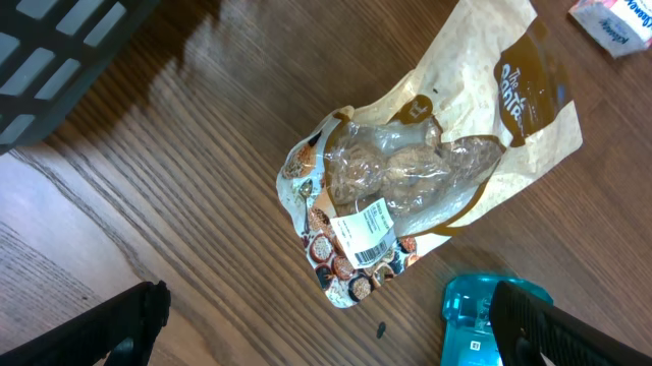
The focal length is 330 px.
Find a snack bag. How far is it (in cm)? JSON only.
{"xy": [409, 163], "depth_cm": 20.9}
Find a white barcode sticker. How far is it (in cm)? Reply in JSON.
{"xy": [363, 229], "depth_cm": 21.6}
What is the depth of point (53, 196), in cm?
21.7
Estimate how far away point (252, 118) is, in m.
0.23
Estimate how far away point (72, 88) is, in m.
0.18
